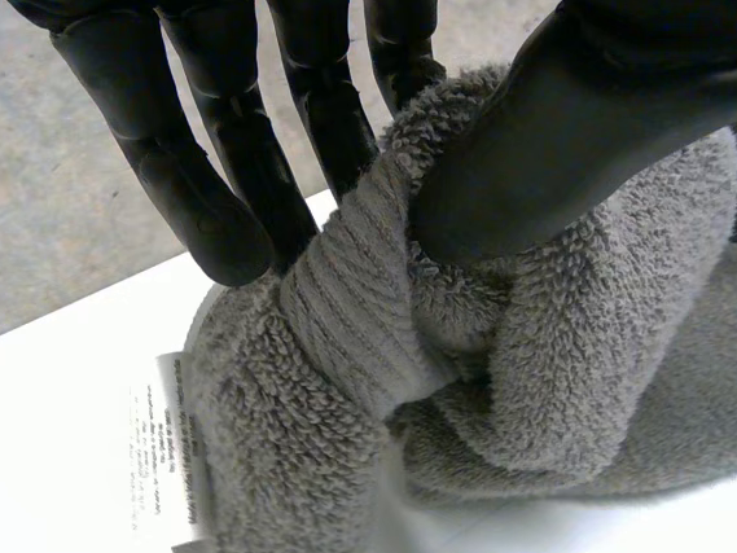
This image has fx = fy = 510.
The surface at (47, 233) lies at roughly 60 cm from the camera.
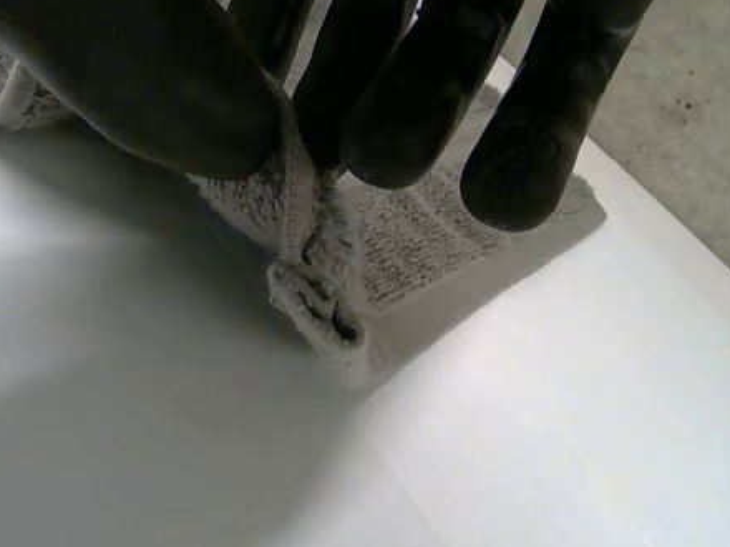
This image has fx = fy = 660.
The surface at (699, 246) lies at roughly 61 cm from the camera.
